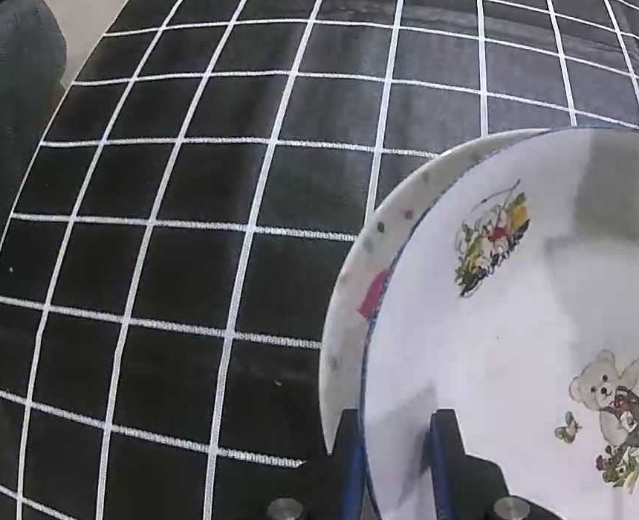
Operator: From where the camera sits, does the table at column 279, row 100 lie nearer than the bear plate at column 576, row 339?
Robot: No.
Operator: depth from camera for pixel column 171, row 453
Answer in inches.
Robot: 6.7 inches.
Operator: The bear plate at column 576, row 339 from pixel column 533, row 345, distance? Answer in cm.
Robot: 1.9 centimeters.
